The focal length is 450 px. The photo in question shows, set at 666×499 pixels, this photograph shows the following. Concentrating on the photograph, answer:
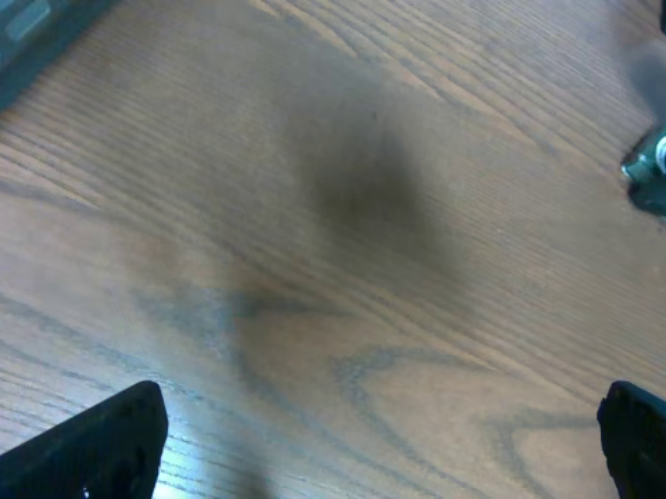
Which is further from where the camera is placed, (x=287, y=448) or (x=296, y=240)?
(x=296, y=240)

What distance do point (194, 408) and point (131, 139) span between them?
0.539 ft

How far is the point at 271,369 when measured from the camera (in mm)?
270

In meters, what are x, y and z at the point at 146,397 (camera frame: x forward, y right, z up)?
(0.095, -0.037, -0.030)

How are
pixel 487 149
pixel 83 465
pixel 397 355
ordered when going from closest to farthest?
pixel 83 465
pixel 397 355
pixel 487 149

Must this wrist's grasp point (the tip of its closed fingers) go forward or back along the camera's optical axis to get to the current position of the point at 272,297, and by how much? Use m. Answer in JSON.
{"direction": "forward", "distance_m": 0.185}

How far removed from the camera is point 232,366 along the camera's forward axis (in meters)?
0.266

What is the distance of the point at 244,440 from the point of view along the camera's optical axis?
258 mm

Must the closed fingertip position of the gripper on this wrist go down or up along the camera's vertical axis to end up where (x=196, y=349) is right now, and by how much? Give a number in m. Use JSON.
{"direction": "down", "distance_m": 0.023}

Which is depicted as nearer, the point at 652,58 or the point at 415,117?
the point at 415,117

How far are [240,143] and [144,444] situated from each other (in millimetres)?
232

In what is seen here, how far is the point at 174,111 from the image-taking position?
29.6 centimetres

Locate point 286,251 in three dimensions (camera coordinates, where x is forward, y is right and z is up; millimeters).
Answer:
(288, -28, -1)

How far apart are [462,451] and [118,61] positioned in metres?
0.329

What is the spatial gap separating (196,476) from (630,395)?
0.770 feet

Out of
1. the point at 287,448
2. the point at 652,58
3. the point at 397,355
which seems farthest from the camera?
the point at 652,58

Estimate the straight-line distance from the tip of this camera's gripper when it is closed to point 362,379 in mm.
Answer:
189

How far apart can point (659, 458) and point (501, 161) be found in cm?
29.5

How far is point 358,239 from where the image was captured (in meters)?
0.298

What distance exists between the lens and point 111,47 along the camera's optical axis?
0.298m

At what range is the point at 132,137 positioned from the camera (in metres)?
0.287

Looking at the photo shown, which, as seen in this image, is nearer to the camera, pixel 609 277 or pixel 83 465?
pixel 83 465

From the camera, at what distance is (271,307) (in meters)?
0.278

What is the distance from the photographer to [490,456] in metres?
0.280

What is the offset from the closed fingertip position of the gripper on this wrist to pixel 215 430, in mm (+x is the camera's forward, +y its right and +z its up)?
(162, -73, -67)

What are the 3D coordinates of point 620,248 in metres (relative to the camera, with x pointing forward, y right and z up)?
(0.337, 0.230, 0.001)

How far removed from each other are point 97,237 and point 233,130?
0.338 ft
